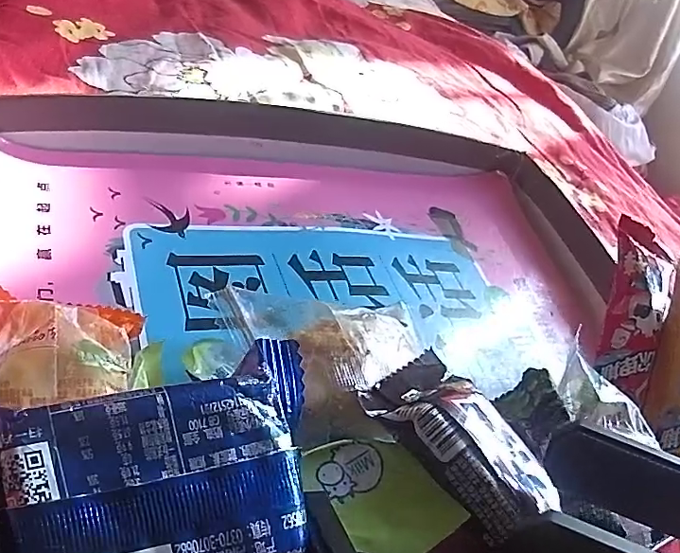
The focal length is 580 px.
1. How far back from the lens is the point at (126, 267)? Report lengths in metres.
0.201 meters
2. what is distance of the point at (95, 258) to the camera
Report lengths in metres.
0.198 meters
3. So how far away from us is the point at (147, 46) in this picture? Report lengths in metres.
0.351 meters
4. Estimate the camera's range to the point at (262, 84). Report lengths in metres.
0.350 meters
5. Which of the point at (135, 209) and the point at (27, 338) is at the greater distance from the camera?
The point at (135, 209)
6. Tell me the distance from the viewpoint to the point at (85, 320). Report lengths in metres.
0.146 meters
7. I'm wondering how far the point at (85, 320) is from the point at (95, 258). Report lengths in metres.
0.059 meters
